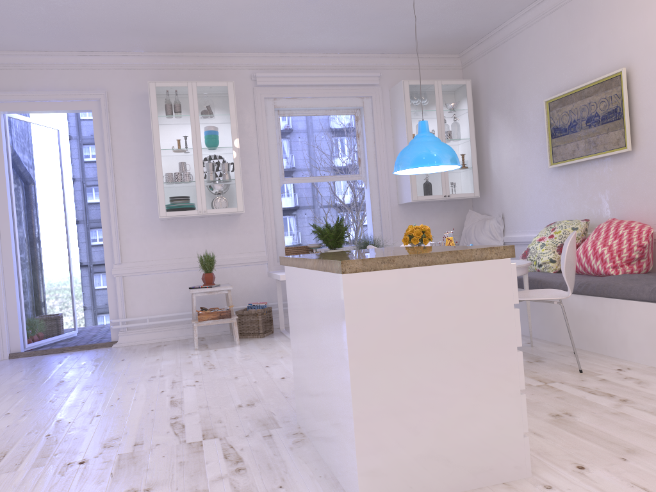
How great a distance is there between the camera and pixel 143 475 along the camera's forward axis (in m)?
2.36

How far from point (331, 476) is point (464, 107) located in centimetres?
498

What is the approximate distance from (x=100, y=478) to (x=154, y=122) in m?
3.82

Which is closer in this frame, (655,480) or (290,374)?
(655,480)

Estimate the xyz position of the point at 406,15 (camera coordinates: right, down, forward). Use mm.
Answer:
(734, -2153, 5310)

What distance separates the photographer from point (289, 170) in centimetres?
633

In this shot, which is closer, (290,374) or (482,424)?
(482,424)

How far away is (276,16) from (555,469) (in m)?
4.34

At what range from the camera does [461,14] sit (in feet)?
17.7

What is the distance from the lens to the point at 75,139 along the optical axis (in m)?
8.72

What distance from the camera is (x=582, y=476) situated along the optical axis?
80.0 inches

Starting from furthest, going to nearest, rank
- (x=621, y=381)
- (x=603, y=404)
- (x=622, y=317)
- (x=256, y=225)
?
(x=256, y=225) > (x=622, y=317) > (x=621, y=381) > (x=603, y=404)

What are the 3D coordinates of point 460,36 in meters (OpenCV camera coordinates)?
(1.41, -2.22, 6.02)

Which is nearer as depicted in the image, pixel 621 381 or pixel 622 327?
pixel 621 381

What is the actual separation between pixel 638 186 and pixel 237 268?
3798 millimetres

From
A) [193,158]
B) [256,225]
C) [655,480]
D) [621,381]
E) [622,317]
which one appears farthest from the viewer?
[256,225]

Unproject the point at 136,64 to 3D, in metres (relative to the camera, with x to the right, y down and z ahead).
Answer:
(-1.94, -1.84, 5.76)

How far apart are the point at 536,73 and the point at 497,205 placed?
57.5 inches

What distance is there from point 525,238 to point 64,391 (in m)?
4.36

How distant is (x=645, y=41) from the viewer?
4.15m

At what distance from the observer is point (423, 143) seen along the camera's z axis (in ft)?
14.8

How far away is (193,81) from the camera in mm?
5543

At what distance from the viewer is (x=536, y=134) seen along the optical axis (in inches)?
215
